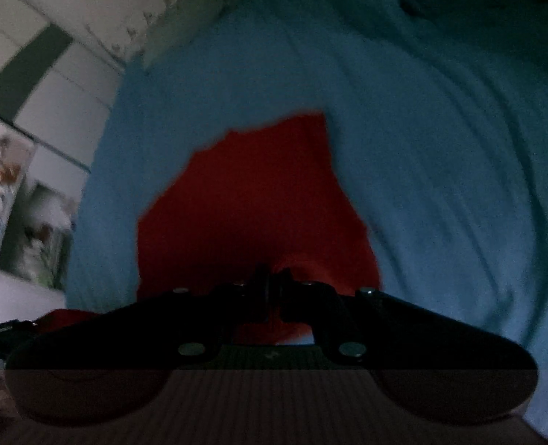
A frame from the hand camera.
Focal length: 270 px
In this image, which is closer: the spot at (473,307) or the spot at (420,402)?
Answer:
The spot at (420,402).
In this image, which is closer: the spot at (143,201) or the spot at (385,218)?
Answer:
The spot at (385,218).
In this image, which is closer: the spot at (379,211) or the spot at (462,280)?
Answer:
The spot at (462,280).
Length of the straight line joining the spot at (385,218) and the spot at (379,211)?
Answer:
Around 0.012 metres.
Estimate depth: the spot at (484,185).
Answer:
Around 0.244 metres.
